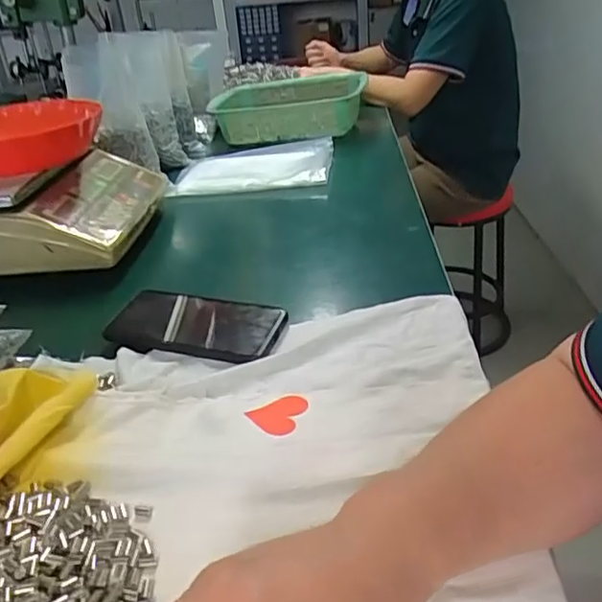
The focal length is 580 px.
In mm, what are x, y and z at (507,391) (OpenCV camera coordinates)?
(125, 55, 351)

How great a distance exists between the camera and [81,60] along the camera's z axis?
817mm

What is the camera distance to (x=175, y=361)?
0.515 metres

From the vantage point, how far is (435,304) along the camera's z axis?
0.548m

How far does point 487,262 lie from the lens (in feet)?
5.736

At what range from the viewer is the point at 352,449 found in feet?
1.314

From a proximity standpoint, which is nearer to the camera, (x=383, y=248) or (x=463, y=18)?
(x=383, y=248)

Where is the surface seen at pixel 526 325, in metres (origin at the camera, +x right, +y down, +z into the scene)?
(0.717, 0.078, 1.840)

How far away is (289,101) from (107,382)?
0.772m

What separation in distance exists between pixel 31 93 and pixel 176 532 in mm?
1442

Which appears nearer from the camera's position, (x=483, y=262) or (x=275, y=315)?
(x=275, y=315)

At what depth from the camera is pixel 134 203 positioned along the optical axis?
0.750 metres

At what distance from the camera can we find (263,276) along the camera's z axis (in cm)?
67.4

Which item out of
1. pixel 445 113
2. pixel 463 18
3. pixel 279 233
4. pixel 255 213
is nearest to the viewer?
pixel 279 233

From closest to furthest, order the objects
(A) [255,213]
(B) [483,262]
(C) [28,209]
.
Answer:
1. (C) [28,209]
2. (A) [255,213]
3. (B) [483,262]

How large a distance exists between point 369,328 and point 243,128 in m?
0.666

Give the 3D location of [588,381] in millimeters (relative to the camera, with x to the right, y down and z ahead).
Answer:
(163, 45, 329)

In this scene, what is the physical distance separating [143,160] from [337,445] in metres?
0.664

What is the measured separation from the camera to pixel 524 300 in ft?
6.082

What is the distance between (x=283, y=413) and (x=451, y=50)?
0.995 metres

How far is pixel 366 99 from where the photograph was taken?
1.175 metres

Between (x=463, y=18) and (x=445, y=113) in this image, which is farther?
(x=445, y=113)

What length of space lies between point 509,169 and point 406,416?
4.101ft
